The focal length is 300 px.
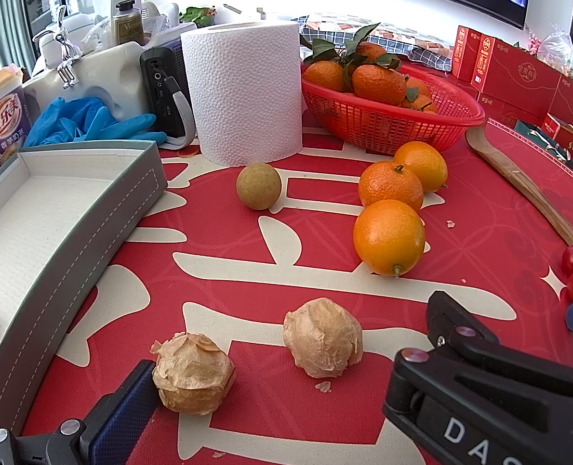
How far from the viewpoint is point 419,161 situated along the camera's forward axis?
17.1cm

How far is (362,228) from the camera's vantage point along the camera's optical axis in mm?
130

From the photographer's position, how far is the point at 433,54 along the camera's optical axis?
45.71 inches

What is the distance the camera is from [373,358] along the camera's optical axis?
111 mm

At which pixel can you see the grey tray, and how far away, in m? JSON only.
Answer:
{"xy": [116, 219], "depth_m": 0.143}

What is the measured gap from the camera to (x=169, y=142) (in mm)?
235

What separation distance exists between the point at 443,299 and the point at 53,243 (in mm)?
226

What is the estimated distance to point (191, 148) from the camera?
23.0 centimetres

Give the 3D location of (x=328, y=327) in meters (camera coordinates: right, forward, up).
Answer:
(0.014, 0.097, -0.032)

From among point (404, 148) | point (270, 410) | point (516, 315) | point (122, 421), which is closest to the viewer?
point (122, 421)

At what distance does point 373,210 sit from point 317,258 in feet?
0.124

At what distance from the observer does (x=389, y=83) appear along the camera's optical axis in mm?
185

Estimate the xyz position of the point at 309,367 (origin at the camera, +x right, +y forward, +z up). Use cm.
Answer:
(0.8, 9.9, -4.8)

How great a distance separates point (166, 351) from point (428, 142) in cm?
20.8

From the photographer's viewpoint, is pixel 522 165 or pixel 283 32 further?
pixel 522 165

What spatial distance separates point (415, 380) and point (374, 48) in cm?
24.4

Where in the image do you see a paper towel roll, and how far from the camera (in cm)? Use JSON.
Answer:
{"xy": [246, 94], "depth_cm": 17.1}

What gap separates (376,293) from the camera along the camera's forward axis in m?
0.134

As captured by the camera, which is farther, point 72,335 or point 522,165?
point 522,165
